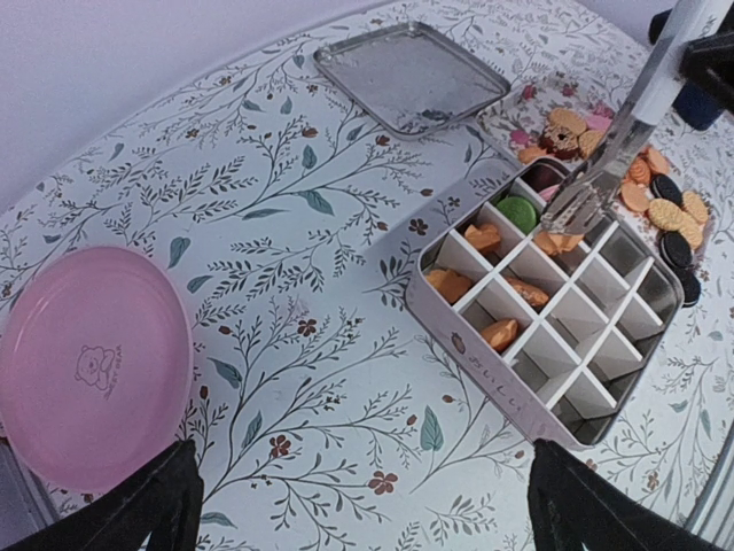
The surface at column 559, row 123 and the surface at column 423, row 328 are 11.6 in apart.
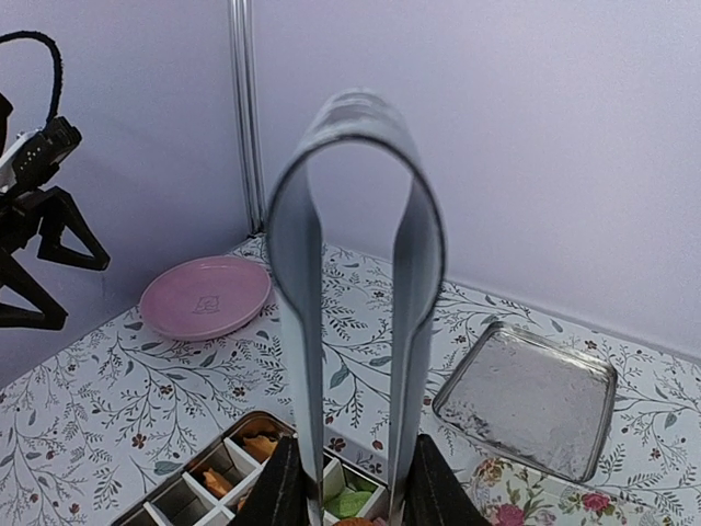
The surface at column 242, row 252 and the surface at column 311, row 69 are 13.6 in apart.
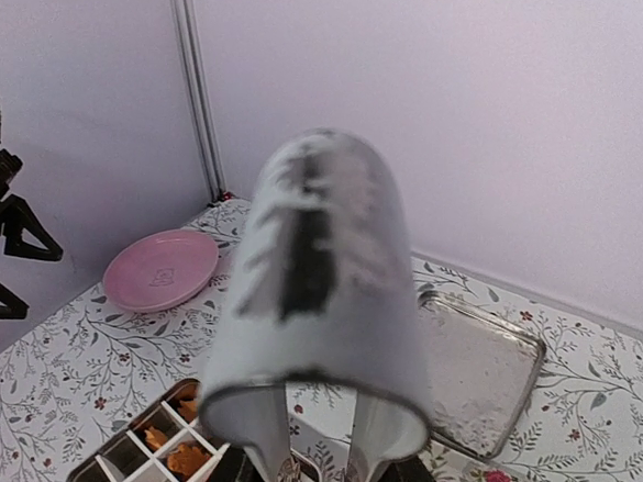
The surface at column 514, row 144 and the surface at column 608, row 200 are 5.6 in apart.
